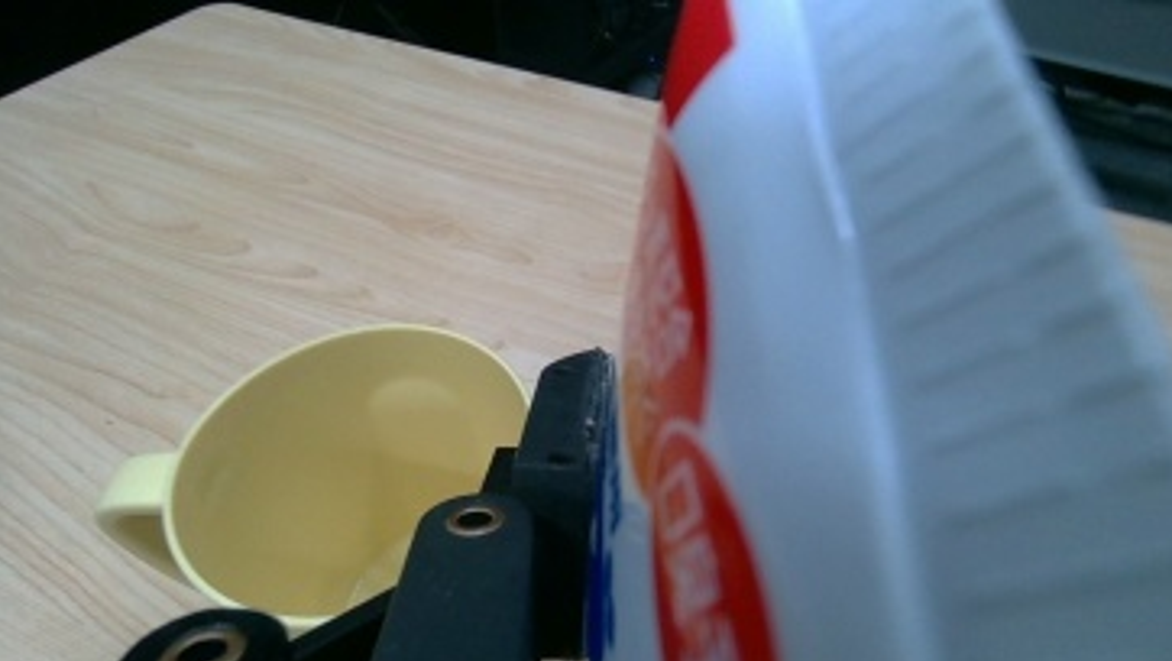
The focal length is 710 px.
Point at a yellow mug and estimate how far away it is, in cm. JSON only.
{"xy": [273, 513], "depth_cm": 19.7}
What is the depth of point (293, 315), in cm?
34.4
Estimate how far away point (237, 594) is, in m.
0.161
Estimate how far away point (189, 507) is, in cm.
16.5
